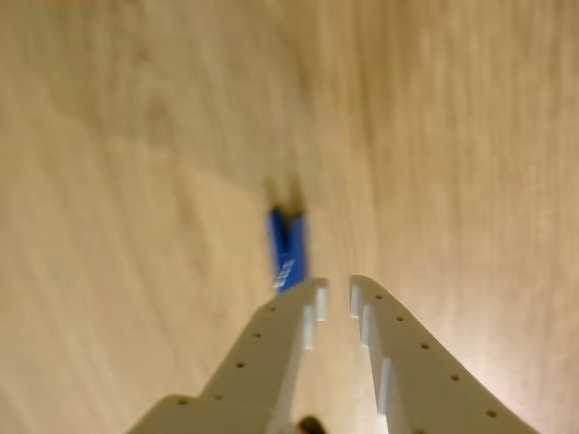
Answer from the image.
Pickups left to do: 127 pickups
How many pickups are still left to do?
127 pickups
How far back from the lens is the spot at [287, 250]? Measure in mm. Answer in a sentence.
The image puts the spot at [287, 250] at a depth of 183mm.
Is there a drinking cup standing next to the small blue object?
No, there is no cup next to it.
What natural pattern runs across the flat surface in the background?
Woodgrain
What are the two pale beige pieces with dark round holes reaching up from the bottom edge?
Gripper fingers
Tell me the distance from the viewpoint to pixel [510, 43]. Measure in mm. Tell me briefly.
The distance between the lens and pixel [510, 43] is 133mm.
